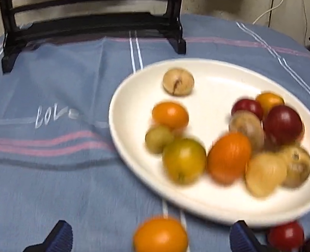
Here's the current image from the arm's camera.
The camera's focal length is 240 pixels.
Input: Point x=26, y=113 is how far from the white plate located at x=219, y=84 in cm?
Output: about 26.5 centimetres
Input: Please determine how far apart point x=69, y=152 and the loose orange located at x=160, y=240 are. Measure in cm.
Output: about 13.4 centimetres
Input: Between point x=152, y=146 and point x=203, y=186, what's the distance in cm?
Output: about 5.9 centimetres
Input: Looking at this photo, what's the depth of point x=203, y=186 in cm?
Output: about 20.3 centimetres
Input: distance from camera to the loose orange located at x=160, y=240 in cm?
Output: about 13.9 centimetres
Input: is the white plate located at x=219, y=84 more distant from the lens than point x=289, y=192
(Y/N)
Output: Y
Input: How far off is point x=69, y=152 from whoever took this picture in cm?
Output: about 22.5 centimetres
Input: Depth estimate for point x=13, y=83, please. Measure in cm.
Output: about 33.1 centimetres
